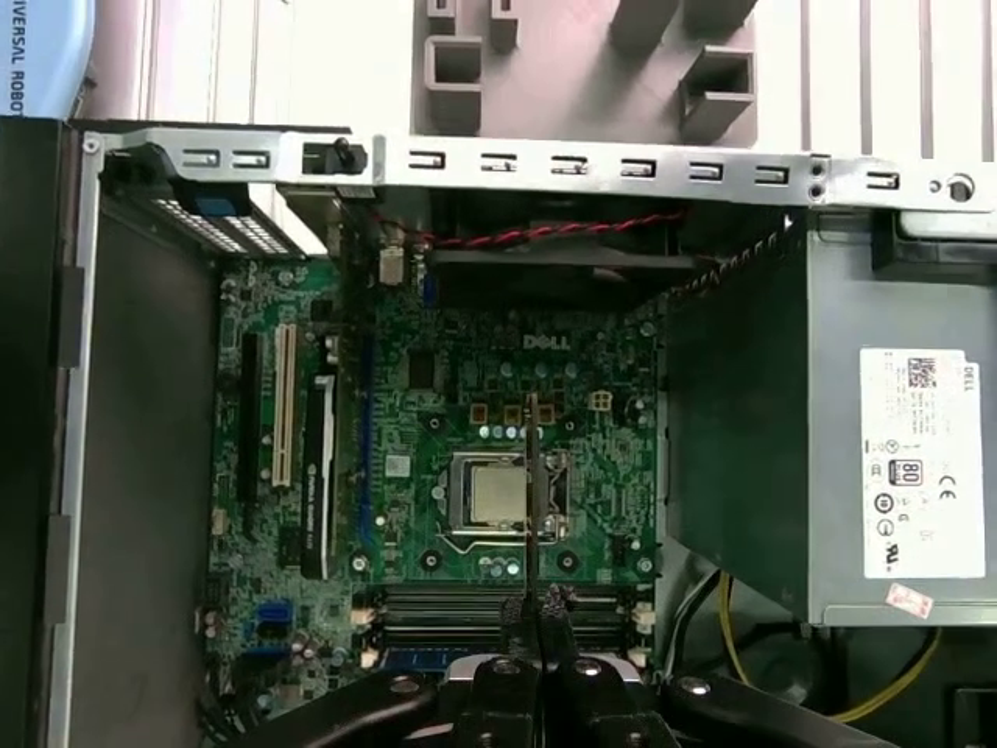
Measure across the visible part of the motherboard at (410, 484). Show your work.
True size: about 24.3 cm
Endpoints: (214, 482), (656, 488)
Size in the image = sqrt((656 - 214)^2 + (488 - 482)^2) = 442 px
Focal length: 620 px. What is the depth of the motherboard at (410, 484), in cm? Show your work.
Depth = focal length * true size / size in the image = 620 * 24.3 / 442 = 34.1 cm
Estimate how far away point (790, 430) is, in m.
0.22
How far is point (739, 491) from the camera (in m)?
0.26
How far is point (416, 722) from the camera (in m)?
0.10
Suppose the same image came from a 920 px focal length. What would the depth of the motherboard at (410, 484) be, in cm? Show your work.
Depth = focal length * true size / size in the image = 920 * 24.3 / 442 = 50.6 cm
